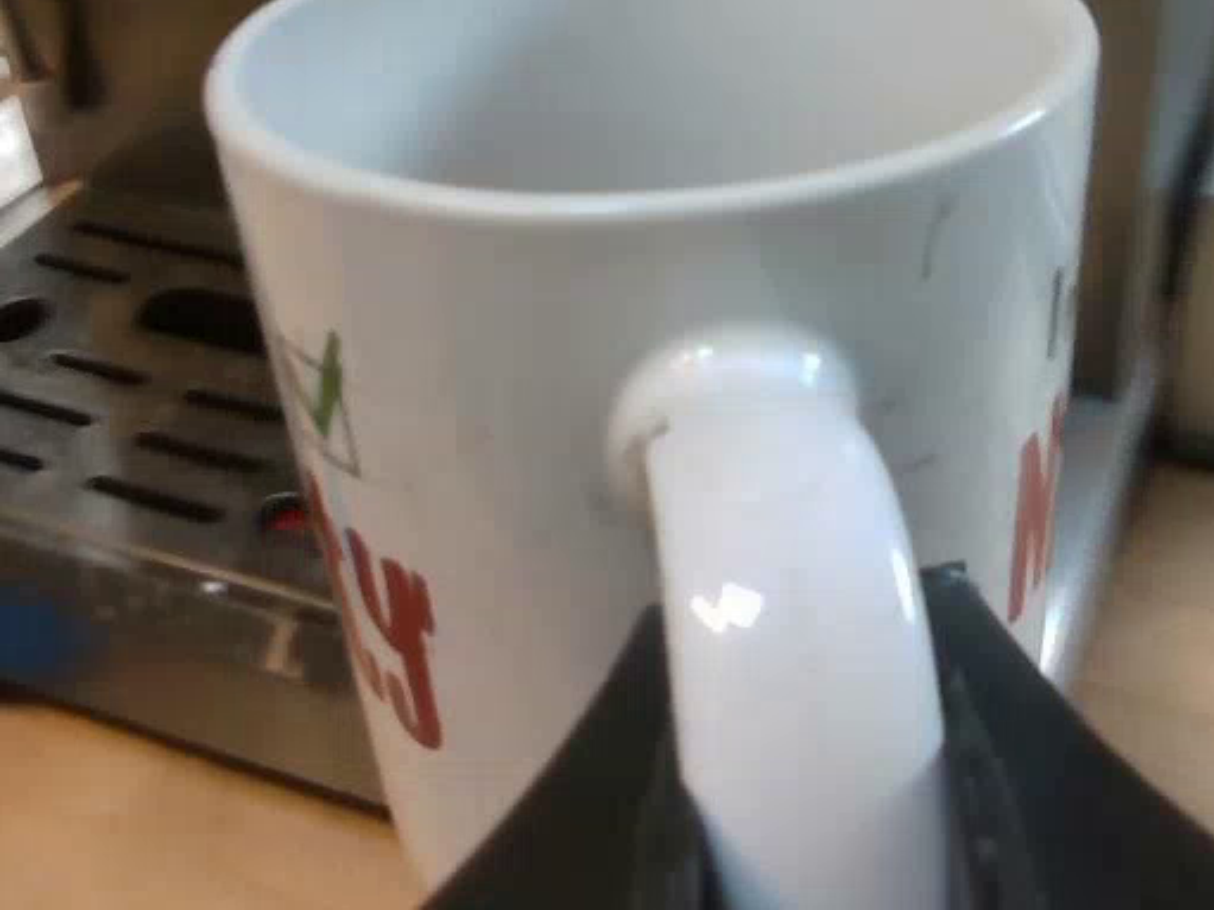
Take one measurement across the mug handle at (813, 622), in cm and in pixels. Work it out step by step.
Physical size ≈ 1.6 cm
Opposite edges: (667, 655), (922, 598)
Apparent size = √((922 - 667)² + (655 - 598)²) = 261 px
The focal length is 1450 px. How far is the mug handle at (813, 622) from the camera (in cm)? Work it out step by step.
Depth = focal length × physical size / apparent size = 1450 × 1.6 / 261 = 8.9 cm
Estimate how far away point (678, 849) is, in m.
0.077
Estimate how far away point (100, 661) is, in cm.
31.1
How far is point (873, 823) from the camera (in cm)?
8.3
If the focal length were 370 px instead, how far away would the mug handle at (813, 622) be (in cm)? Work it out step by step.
Depth = focal length × physical size / apparent size = 370 × 1.6 / 261 = 2.3 cm
